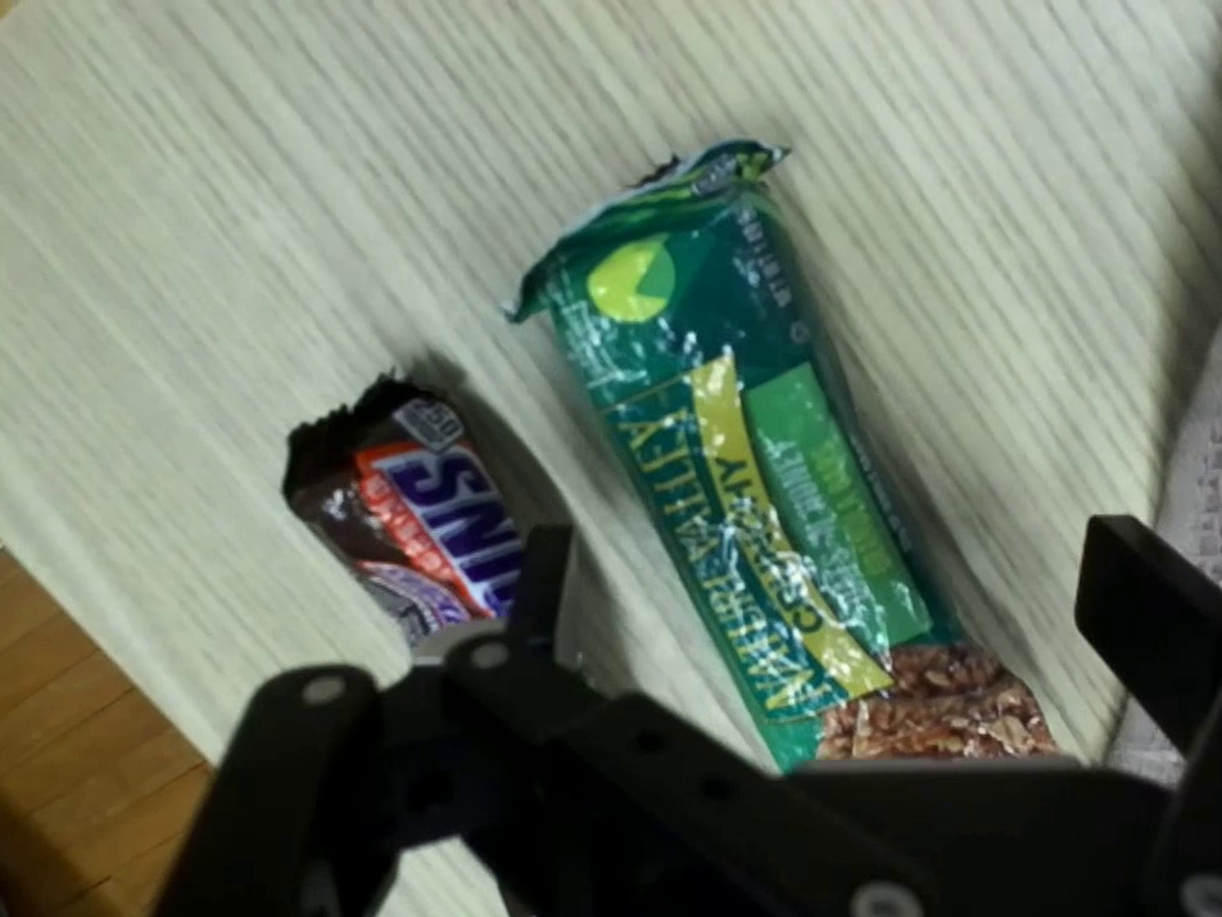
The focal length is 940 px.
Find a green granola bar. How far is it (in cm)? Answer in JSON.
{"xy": [741, 477], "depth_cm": 15.6}
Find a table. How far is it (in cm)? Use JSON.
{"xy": [209, 296], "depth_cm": 17.8}
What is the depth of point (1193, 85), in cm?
15.7
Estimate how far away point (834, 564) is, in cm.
15.9
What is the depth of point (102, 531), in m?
0.19
